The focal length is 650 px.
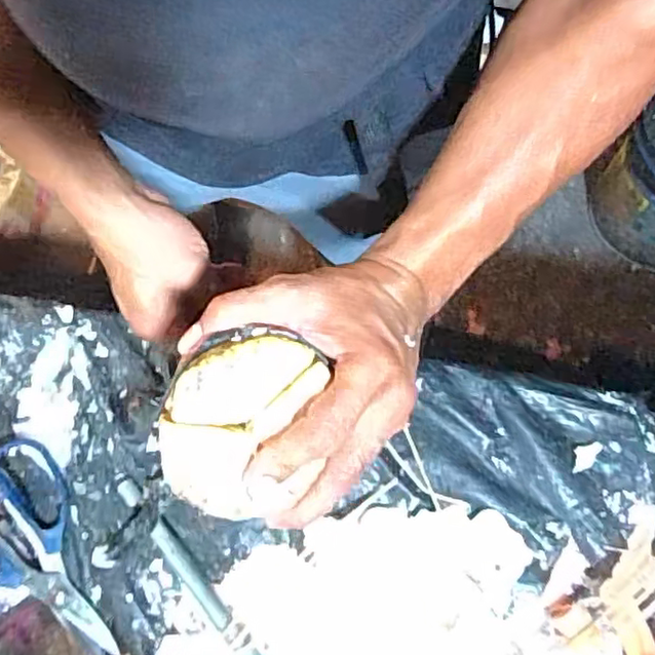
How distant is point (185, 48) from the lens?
271mm

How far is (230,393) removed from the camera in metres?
0.32

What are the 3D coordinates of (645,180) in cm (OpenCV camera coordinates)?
(52.6, -24.9, 103.7)

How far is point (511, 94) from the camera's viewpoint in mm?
341

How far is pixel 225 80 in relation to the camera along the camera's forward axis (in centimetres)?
28.6

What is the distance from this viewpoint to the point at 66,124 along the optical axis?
0.39 metres

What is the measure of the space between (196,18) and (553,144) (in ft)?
0.65

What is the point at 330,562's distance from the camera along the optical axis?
0.48 meters

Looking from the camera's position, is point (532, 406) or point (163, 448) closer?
point (163, 448)

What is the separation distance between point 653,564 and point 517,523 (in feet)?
0.30

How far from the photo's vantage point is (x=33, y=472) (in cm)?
49.6

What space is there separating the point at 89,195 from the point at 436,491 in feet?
1.03

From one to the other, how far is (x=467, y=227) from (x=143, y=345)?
0.915ft

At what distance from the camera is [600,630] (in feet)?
1.50

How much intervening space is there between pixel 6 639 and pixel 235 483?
25.4cm

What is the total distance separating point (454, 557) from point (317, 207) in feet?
0.97

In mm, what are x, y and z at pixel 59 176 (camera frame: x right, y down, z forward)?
(-166, -96, 392)

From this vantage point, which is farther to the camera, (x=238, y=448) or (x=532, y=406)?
(x=532, y=406)

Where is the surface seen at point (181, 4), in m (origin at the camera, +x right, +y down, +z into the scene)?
(-0.061, -0.135, 0.252)

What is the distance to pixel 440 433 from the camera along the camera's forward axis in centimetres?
49.7
